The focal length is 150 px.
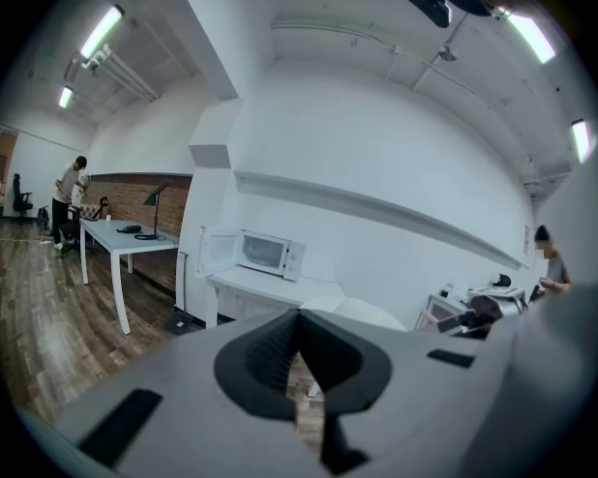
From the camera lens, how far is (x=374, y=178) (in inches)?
41.69

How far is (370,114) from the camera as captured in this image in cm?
104.0

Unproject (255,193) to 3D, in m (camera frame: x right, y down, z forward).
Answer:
(-0.394, -0.421, 1.274)

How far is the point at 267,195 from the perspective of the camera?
126.9 centimetres

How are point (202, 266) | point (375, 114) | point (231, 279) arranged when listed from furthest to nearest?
1. point (375, 114)
2. point (231, 279)
3. point (202, 266)

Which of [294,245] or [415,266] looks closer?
[294,245]

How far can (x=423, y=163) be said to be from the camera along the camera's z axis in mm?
1023

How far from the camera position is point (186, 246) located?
112.4 centimetres

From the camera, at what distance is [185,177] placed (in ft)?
4.37

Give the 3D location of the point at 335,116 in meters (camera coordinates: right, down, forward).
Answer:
(0.322, -1.101, 1.060)

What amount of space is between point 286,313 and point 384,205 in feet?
4.47

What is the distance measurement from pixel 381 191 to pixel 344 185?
0.31 m

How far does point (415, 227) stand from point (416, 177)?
480 millimetres

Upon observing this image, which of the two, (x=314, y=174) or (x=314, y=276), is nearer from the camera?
(x=314, y=174)

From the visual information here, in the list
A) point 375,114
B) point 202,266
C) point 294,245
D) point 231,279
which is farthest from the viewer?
point 375,114

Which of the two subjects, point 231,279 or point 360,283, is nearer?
point 231,279

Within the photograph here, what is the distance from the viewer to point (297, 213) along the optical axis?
49.54 inches

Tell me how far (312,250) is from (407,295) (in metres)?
1.09

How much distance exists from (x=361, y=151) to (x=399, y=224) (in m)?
0.74

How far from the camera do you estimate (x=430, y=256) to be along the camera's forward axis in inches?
47.00

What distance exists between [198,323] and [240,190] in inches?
53.24

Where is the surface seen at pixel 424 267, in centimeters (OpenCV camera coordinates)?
(127.3, 29.3, 119.9)

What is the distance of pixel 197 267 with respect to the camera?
1.952ft
